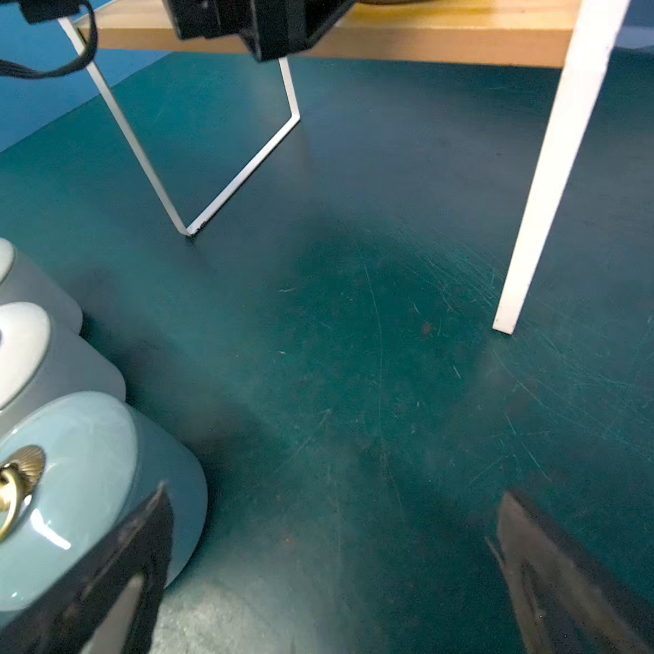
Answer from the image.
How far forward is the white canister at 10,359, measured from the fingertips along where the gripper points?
The white canister at 10,359 is 9.3 cm ahead.
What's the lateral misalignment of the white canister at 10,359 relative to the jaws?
I'd say 16.4 cm left.
